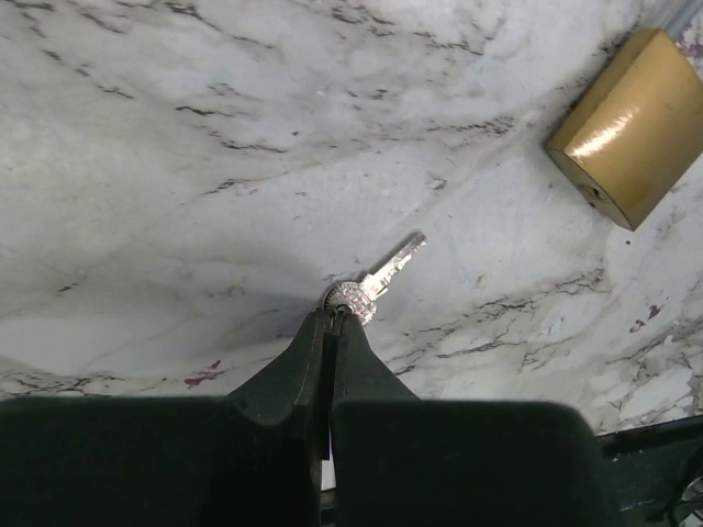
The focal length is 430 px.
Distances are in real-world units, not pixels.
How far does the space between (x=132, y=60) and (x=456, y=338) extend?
148 millimetres

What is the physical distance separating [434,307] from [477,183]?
51 mm

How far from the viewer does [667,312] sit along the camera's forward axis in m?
0.228

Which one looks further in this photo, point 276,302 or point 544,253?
point 544,253

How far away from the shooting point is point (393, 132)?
0.130 meters

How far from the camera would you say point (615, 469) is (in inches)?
12.06

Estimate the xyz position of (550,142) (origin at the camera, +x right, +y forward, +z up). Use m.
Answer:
(0.066, 0.144, 0.043)

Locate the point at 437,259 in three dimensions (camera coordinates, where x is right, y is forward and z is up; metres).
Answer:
(0.030, 0.158, 0.003)

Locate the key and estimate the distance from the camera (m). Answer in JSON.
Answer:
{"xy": [376, 281], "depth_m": 0.152}

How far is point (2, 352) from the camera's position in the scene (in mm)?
122

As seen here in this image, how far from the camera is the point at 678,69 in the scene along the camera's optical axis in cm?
13.4

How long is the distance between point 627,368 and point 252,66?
249 mm

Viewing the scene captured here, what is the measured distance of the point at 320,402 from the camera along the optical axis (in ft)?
0.313

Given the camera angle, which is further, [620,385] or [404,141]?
[620,385]

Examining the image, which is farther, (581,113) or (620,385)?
(620,385)

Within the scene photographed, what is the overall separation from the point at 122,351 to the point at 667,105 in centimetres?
19.2

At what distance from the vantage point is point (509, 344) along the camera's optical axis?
196 millimetres

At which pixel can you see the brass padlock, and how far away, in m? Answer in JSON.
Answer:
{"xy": [626, 125], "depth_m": 0.138}

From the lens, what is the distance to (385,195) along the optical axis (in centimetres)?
13.9
